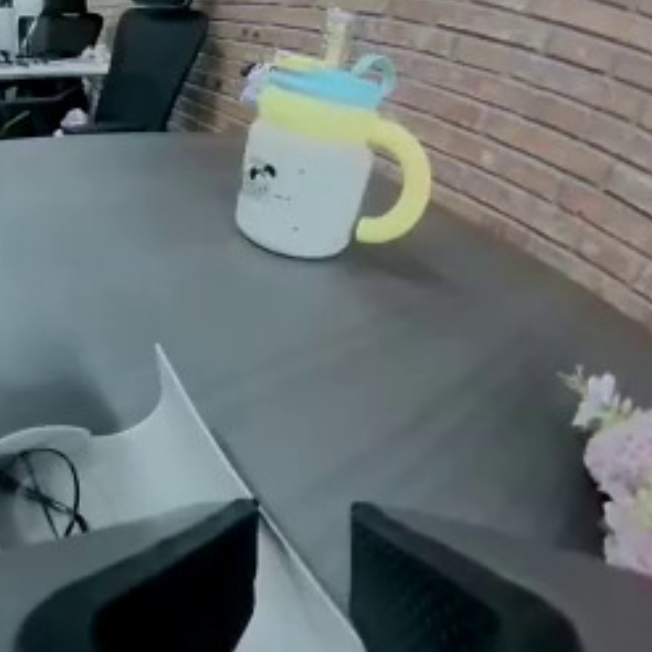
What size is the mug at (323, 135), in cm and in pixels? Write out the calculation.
Actual size ≈ 15.6 cm
Endpoints: (314, 72), (341, 249)
Apparent size = √((341 − 314)² + (249 − 72)²) = 179 px
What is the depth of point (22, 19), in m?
1.301
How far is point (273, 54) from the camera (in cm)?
100.0
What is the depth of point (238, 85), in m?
1.138
